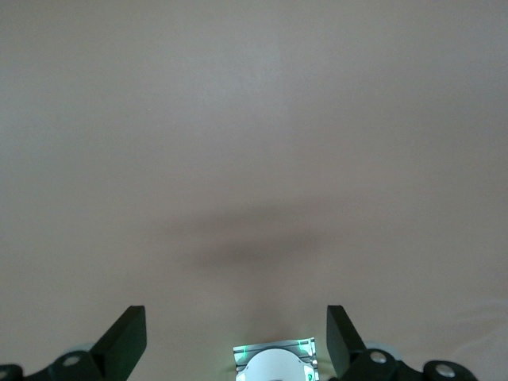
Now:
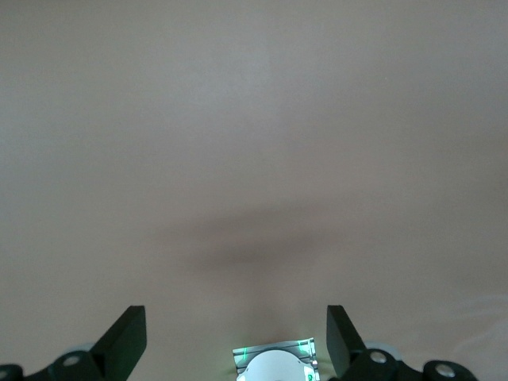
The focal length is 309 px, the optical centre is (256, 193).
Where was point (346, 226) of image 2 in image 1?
[350, 226]
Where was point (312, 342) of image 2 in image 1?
[312, 342]
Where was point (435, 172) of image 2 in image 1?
[440, 173]
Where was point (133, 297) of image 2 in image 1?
[133, 295]
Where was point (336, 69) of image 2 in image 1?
[343, 67]
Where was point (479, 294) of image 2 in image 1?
[481, 296]
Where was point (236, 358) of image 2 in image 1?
[236, 356]
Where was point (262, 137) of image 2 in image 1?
[267, 135]
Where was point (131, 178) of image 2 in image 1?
[133, 173]
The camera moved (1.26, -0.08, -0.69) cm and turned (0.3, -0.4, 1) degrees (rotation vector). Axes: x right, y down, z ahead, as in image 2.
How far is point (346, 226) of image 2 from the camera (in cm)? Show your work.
Same point in image 1: (350, 226)
Lens distortion: small
Without the rotation = (350, 226) rotated by (-0.3, 0.4, -1) degrees = (353, 226)
Shift in x = 353 - 346 = 7 px, too small to triangulate
Estimated depth ≈ 66.3 cm
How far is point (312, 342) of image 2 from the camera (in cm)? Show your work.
Same point in image 1: (312, 342)
Lens distortion: small
Without the rotation = (312, 342) rotated by (-0.3, 0.4, -1) degrees = (317, 343)
Shift in x = 317 - 312 = 5 px, too small to triangulate
Estimated depth ≈ 72.0 cm
